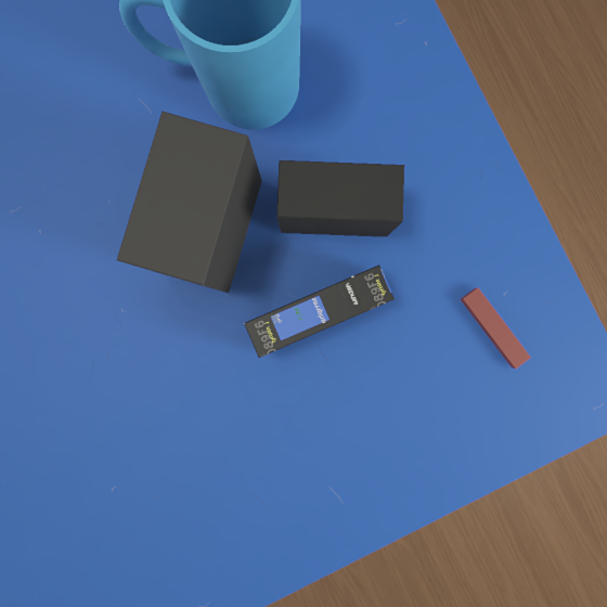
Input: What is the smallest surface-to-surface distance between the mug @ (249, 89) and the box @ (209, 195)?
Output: 0.03m
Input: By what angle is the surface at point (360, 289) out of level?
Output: 0°
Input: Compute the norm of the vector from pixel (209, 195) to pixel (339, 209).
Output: 0.08m
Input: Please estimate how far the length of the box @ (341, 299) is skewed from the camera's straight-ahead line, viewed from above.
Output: 67°
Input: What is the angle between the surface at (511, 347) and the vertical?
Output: 90°
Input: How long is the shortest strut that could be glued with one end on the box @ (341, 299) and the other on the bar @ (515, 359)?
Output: 0.06m
